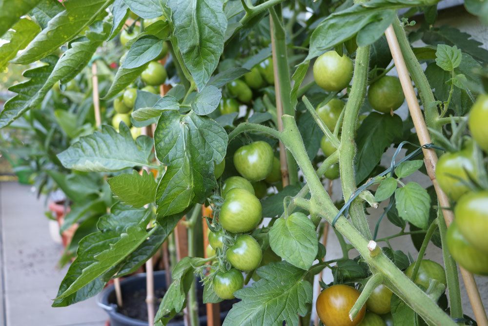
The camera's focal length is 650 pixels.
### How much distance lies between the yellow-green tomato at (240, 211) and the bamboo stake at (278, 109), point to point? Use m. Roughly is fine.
~0.20 m

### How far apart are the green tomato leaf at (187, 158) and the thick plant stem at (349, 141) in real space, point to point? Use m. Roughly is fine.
~0.18 m

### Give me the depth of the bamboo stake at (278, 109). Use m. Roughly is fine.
~0.86 m

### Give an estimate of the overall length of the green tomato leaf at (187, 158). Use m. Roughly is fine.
~0.11 m

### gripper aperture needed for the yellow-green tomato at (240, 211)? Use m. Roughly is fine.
~0.05 m

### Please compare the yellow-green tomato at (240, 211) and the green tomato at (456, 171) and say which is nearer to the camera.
The green tomato

